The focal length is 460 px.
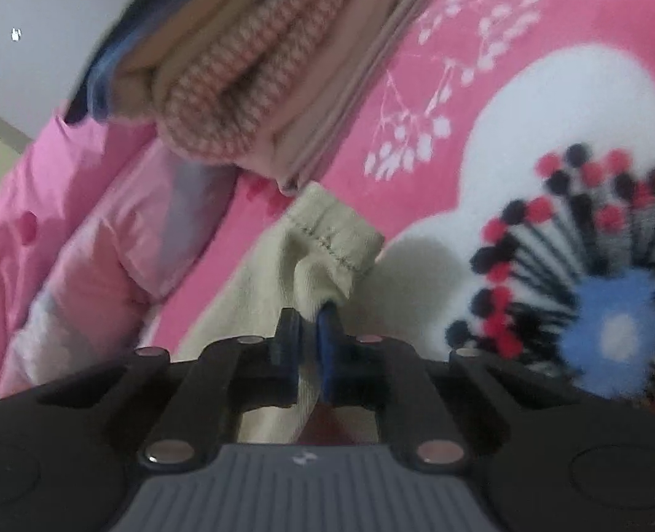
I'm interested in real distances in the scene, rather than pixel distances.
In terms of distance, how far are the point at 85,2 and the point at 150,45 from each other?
244.4 centimetres

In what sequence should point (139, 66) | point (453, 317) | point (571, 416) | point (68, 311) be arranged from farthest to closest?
point (68, 311), point (139, 66), point (453, 317), point (571, 416)

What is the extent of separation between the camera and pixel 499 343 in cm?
15.1

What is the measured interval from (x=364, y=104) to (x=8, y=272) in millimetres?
518

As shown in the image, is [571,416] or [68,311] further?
[68,311]

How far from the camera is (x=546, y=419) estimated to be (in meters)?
0.06

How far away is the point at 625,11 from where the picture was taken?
6.23 inches

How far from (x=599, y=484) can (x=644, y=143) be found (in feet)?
0.43

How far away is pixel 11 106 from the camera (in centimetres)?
208.2

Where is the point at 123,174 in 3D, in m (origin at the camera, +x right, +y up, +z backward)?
(-0.265, 0.116, -0.546)

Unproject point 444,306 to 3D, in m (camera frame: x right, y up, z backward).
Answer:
(0.048, -0.017, -0.184)

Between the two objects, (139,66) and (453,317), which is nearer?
(453,317)

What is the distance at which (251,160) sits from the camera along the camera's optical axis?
1.157 ft

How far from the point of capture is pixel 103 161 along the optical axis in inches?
21.20

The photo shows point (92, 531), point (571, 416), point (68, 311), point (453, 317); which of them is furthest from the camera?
point (68, 311)

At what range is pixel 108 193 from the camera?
0.54 meters

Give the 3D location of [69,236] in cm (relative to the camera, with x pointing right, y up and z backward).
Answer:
(-33.1, 3.3, -52.3)

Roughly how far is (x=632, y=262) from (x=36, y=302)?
0.62 metres

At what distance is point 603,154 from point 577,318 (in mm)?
64

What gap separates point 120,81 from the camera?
0.944 feet

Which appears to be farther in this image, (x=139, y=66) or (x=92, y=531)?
(x=139, y=66)

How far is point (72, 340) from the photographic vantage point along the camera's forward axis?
49.1cm
